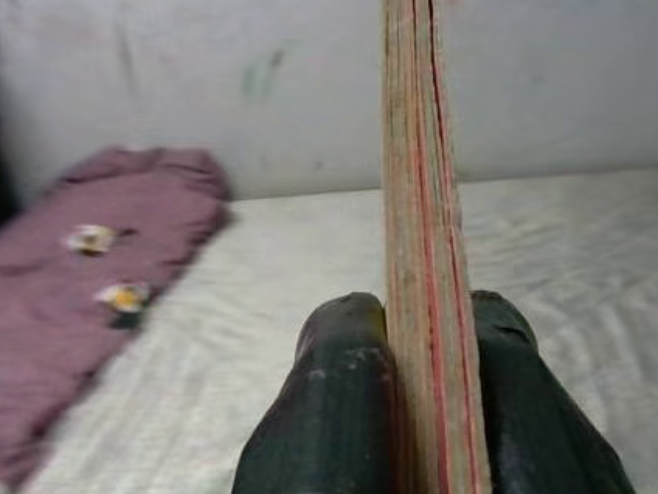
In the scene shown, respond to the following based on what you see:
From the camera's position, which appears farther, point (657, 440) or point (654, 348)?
point (654, 348)

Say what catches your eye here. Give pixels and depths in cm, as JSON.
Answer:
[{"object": "thin book", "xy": [421, 224], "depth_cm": 8.5}]

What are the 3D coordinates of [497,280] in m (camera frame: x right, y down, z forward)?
(0.261, 0.052, 0.969)

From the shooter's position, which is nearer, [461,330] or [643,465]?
[461,330]

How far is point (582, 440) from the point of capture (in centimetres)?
6.2

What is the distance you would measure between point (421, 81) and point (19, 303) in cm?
114.7

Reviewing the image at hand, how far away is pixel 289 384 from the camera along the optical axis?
0.07m

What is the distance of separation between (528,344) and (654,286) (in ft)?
3.00

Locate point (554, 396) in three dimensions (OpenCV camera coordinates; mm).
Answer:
(24, 16, 66)

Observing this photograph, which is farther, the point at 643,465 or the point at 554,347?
the point at 554,347

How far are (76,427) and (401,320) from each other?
2.712ft

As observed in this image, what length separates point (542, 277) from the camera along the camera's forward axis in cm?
95.5

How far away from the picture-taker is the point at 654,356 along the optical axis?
73.9 cm

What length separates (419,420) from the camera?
0.07 metres

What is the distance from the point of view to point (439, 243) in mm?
81

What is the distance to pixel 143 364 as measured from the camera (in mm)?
914

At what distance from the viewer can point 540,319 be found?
849 mm

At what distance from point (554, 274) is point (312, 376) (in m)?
0.95
